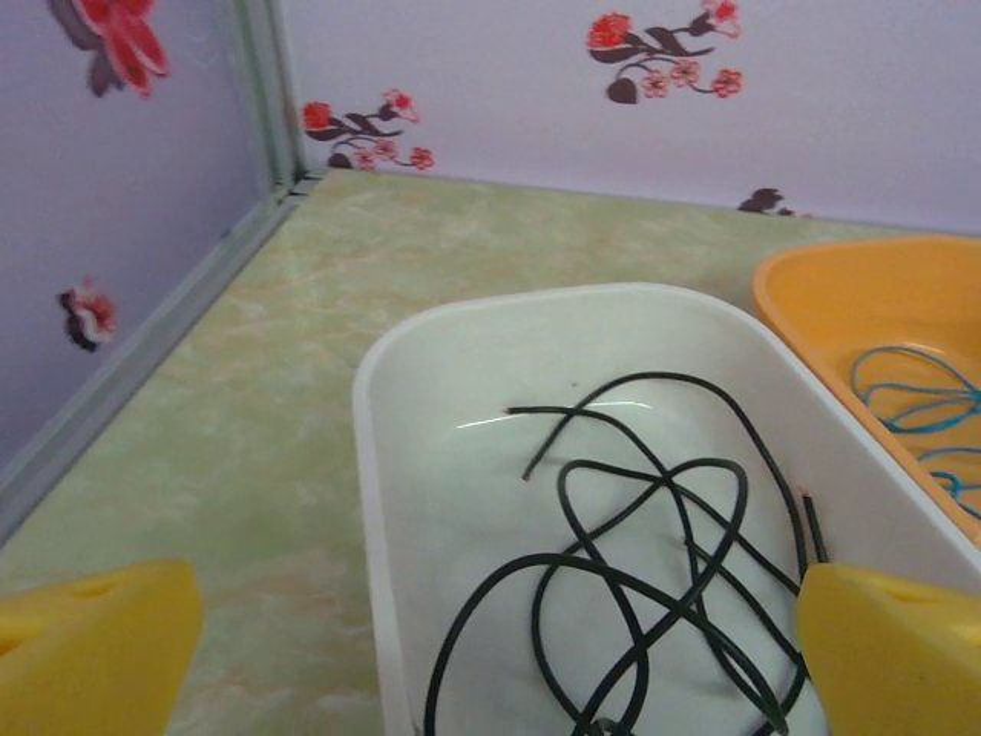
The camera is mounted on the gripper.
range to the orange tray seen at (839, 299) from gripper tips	281 millimetres
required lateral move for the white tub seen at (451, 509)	left
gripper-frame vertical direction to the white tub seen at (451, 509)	down
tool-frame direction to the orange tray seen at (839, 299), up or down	down
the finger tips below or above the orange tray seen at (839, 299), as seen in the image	below
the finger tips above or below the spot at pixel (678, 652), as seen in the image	above
